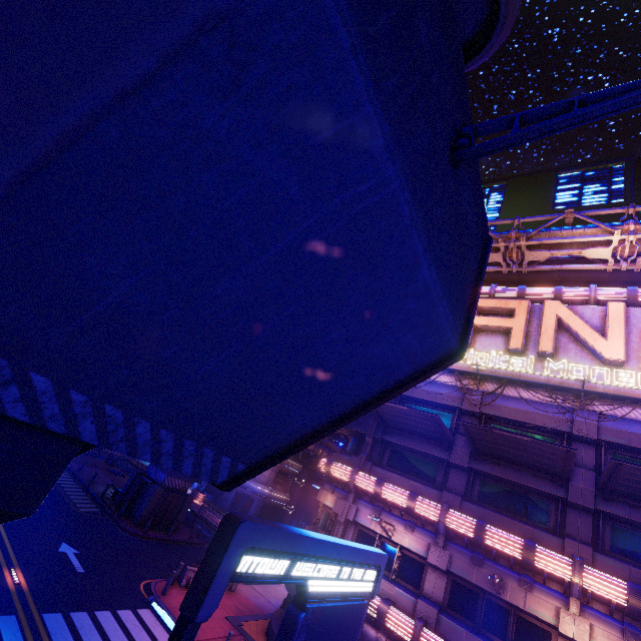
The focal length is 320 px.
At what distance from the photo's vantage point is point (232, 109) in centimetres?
234

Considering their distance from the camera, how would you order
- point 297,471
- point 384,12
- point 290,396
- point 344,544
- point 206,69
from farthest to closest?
point 297,471 > point 344,544 > point 290,396 > point 384,12 > point 206,69

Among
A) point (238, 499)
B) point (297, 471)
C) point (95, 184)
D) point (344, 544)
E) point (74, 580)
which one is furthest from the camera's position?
point (297, 471)

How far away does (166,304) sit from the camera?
3199mm

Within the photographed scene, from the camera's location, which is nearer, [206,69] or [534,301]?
[206,69]

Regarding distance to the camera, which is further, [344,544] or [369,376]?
[344,544]

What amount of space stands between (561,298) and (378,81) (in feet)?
69.2

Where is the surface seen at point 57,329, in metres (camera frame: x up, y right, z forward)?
(-0.08, -2.49, 3.04)

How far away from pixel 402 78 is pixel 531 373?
17.3m

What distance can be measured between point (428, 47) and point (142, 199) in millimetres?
3263

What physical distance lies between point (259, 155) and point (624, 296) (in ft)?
72.5

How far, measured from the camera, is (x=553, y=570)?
12617mm

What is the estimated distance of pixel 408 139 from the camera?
3.13m

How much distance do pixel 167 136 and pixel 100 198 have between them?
715 millimetres

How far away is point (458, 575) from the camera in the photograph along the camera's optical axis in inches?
569

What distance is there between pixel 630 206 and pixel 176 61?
22191mm

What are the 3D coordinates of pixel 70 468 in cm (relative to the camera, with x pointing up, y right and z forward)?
(-1362, -2304, 2955)

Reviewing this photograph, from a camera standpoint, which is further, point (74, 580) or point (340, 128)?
point (74, 580)

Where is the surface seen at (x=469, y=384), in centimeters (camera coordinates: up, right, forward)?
(-372, 870, 1875)

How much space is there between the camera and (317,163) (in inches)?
108

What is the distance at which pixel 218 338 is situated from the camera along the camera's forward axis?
365cm

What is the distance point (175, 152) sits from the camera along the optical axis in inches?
94.8

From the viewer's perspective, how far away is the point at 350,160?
9.21ft
